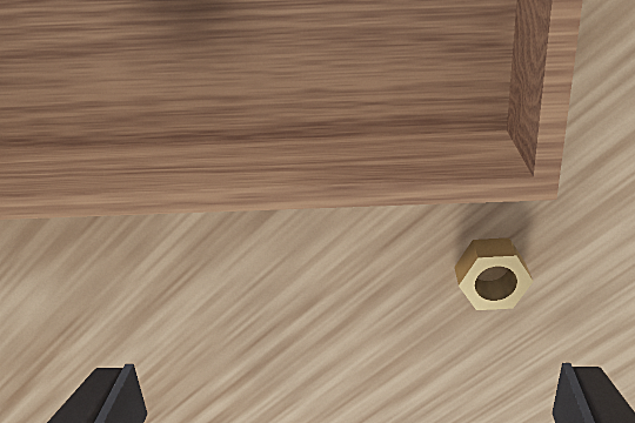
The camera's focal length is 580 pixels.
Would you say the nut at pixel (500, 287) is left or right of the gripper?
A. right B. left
A
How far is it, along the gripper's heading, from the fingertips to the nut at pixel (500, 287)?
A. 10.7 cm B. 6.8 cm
A
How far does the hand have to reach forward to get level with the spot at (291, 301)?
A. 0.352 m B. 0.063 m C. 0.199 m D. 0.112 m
D
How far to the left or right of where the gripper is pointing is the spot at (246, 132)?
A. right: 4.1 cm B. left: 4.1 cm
B
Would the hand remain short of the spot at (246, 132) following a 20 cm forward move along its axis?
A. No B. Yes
A
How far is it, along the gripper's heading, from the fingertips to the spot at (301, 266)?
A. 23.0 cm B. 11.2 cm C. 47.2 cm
B
